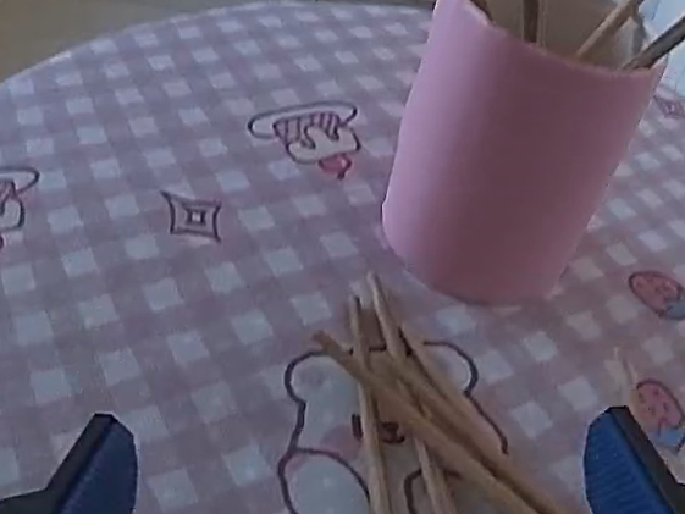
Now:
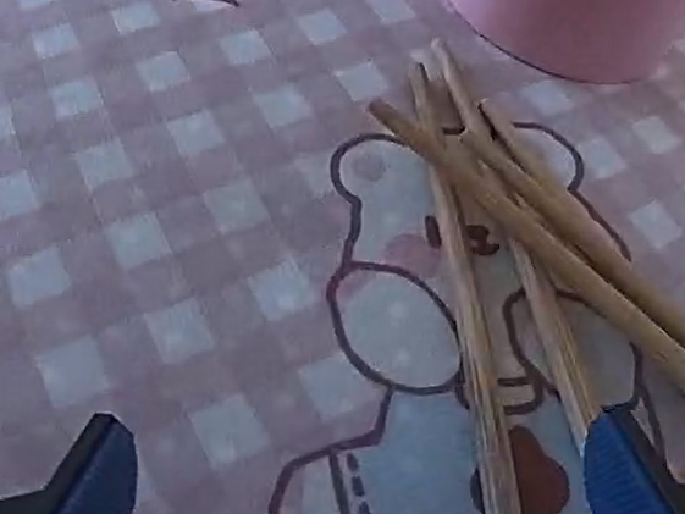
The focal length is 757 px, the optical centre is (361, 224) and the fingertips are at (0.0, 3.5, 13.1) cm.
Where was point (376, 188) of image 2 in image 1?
[317, 392]
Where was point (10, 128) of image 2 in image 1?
[49, 331]
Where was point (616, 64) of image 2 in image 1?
[515, 288]
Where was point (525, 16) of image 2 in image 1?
[441, 256]
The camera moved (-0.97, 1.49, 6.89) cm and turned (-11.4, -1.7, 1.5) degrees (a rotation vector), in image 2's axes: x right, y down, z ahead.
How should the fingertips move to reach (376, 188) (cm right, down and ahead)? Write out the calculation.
In image 1: (317, 392)
Lens distortion: too large to triangulate
Estimated depth ≈ 17.9 cm
Right of the camera = (x − centre x) × depth / focal length = (376 − 361) × 17.9 / 757 = 0.4 cm
Down from the camera = (y − centre y) × depth / focal length = (188 − 224) × 17.9 / 757 = -0.9 cm
From the fingertips = (right, down, depth) − fingertips = (0.4, -0.9, 17.9) − (0.0, 3.5, 13.1) = (0.4, -4.4, 4.8) cm
Between the fingers? no
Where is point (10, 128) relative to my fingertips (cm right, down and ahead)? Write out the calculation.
In image 1: (49, 331)
Lens distortion: significant, but it mostly cancels in the depth
With the camera's turn undone = (49, 331) rotated by (11.4, 1.7, -1.5) degrees = (79, 187)
Disparity in x = 79 − 10 = 69 px
Pixels from centre = 79 − 361 = -282 px
Depth = (focal length × move right − pixels from centre × move ahead) / disparity = (757 × (-0.97) − (-282) × 6.89) / 69 = (-734.29 − (-1942.98)) / 69 = 1208.69 / 69 = 17.5 cm
Right of the camera ≈ -8.9 cm
Down from the camera ≈ -2.4 cm
From the fingertips = (right, down, depth) − fingertips = (-8.9, -2.4, 17.5) − (0.0, 3.5, 13.1) = (-8.9, -5.9, 4.4) cm
Between the fingers? no
